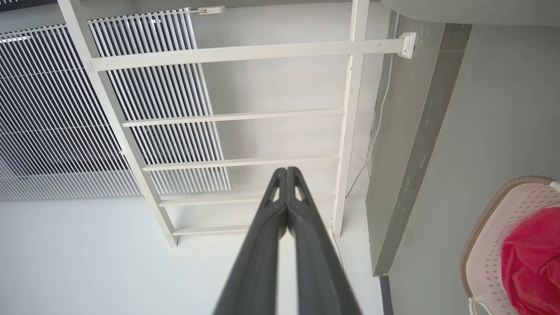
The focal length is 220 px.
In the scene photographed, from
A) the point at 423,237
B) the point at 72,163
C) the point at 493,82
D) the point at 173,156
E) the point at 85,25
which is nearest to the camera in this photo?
the point at 493,82

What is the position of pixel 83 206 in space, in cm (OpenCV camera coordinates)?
(-111.6, 28.7, 118.2)

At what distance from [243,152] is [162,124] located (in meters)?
0.40

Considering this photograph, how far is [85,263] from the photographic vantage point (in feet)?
3.58

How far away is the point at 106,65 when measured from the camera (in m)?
0.65

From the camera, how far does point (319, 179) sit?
1135mm

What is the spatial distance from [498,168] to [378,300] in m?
0.86

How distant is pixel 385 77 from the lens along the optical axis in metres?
0.82

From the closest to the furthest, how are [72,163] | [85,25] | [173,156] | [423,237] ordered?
[85,25] < [423,237] < [173,156] < [72,163]

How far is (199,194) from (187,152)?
0.870 feet

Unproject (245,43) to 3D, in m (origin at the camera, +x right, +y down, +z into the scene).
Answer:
(-0.137, -0.455, 0.865)

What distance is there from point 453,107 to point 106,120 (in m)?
1.30

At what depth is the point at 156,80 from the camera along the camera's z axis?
2.485 feet

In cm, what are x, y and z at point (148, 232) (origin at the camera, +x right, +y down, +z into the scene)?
(-70.0, 40.9, 113.7)

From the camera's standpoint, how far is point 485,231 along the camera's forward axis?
1.200ft

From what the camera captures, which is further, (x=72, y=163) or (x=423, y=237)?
(x=72, y=163)

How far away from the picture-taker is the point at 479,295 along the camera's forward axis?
0.38m

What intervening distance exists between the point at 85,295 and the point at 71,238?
31.5 centimetres

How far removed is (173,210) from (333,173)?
879 millimetres

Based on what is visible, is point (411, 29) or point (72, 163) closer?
point (411, 29)

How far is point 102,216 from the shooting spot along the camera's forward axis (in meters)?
1.17

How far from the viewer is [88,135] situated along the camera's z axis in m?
0.97
